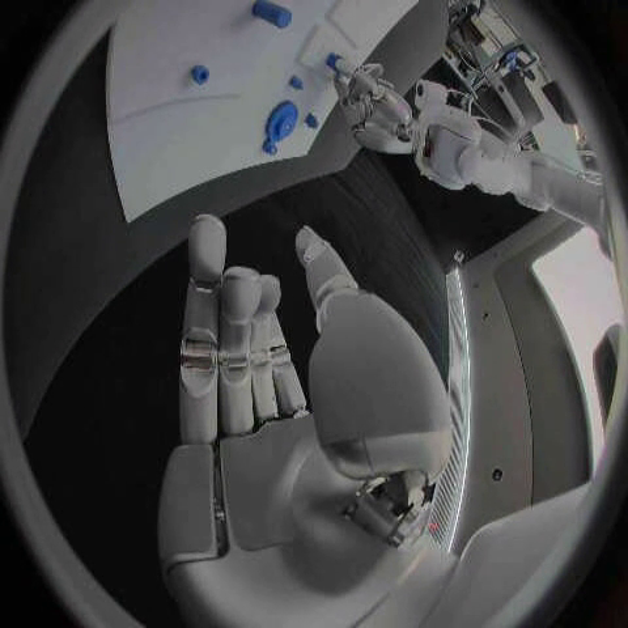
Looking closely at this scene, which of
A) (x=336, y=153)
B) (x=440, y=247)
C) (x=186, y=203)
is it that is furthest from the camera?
(x=440, y=247)

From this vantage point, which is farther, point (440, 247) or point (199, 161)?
point (440, 247)

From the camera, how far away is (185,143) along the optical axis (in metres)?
0.132

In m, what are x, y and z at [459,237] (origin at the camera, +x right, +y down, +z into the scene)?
(2.441, -0.980, 2.125)

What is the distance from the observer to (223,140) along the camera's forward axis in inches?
6.79

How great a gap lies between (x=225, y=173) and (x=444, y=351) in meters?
1.991

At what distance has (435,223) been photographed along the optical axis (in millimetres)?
2324

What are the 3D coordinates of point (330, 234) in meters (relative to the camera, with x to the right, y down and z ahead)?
(0.135, -0.388, 1.043)

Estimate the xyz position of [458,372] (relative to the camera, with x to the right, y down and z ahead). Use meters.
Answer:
(1.388, 0.438, 1.246)

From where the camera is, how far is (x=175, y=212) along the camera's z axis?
203 millimetres

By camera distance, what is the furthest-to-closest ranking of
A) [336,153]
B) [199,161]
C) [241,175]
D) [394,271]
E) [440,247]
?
[440,247], [394,271], [336,153], [241,175], [199,161]

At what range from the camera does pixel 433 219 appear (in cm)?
231.2

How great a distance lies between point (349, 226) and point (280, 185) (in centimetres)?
88.4

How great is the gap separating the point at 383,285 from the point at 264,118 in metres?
1.162

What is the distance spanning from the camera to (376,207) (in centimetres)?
154.7

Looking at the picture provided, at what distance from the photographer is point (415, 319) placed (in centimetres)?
129.7

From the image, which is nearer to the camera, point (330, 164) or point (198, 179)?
point (198, 179)

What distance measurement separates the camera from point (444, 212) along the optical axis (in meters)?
2.151

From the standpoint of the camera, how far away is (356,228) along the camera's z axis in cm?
122.6

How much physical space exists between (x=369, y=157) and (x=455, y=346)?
224.0 centimetres

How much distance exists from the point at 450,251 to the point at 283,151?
3.216 m

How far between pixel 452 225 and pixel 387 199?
4.554ft

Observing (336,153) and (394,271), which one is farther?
(394,271)
